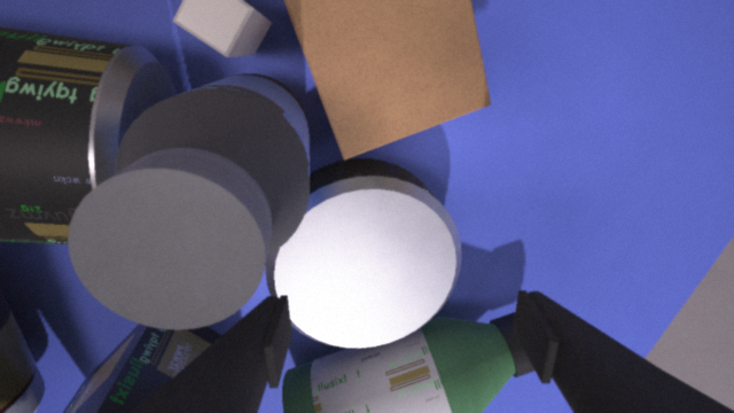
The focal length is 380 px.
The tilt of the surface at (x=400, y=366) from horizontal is 66°.
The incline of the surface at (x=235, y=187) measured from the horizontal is 90°.
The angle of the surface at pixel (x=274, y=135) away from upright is 24°.
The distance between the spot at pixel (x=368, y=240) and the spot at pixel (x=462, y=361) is 8 cm.
